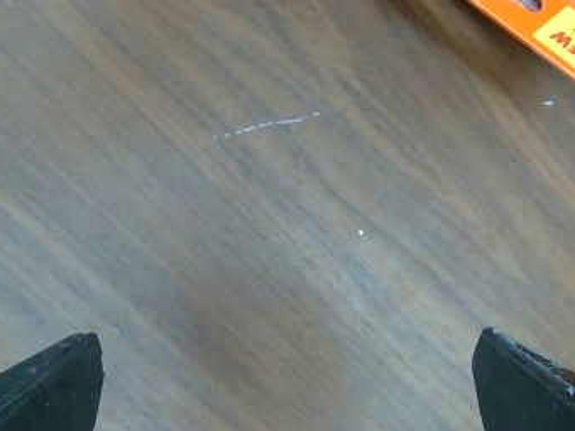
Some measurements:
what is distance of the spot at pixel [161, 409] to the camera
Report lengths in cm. 27 cm
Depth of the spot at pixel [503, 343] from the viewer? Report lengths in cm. 13 cm
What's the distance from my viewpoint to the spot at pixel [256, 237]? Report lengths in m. 0.28 m
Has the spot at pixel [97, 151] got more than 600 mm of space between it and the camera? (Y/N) N
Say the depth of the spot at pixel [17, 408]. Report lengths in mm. 103 mm
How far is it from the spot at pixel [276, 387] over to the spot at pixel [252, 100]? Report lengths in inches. 5 in
